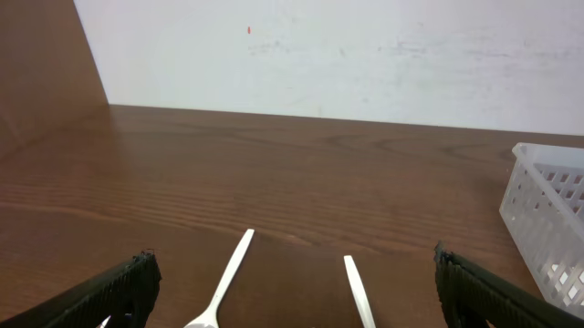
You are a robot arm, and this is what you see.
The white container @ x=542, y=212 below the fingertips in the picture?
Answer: Nope.
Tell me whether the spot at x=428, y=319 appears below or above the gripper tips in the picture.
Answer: Below.
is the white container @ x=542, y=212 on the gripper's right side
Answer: Yep.
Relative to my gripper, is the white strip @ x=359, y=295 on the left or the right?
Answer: Right.
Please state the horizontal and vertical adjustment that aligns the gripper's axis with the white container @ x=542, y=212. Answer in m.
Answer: 0.231 m right and 0.088 m down.
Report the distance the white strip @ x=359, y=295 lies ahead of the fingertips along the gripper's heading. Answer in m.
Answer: ~0.119 m.
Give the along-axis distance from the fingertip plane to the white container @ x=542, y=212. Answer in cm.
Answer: ~15.5 cm.
